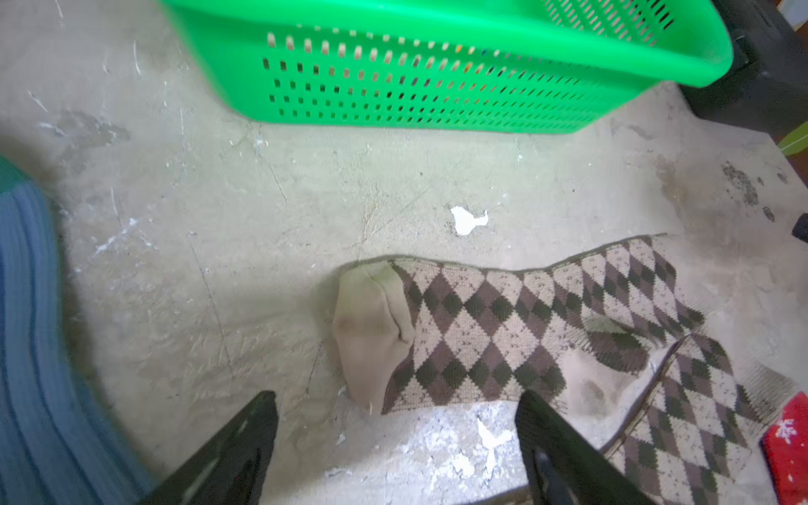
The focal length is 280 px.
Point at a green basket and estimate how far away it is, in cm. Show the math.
Location: (509, 65)
Edges: (202, 66), (729, 66)
Size in the image = 729 - 202 = 527 px
Actual size ~ 30.5 cm
Depth = focal length * actual size / size in the image = 280 * 30.5 / 527 = 16.2 cm
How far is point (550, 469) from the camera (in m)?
0.079
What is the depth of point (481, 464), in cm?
15.1
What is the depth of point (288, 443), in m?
0.130
